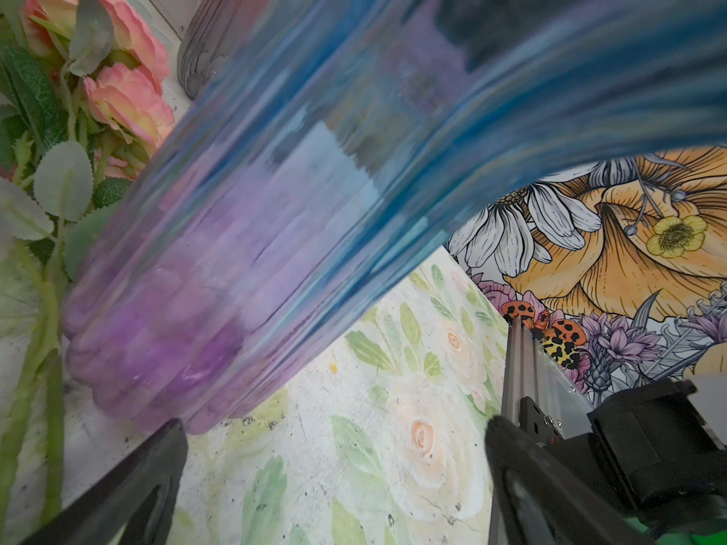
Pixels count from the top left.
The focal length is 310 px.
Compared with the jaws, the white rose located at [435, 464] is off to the right.
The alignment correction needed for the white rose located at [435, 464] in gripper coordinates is 7.8 cm to the right and 16.1 cm down.
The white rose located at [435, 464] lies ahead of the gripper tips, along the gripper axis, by 9.1 cm.
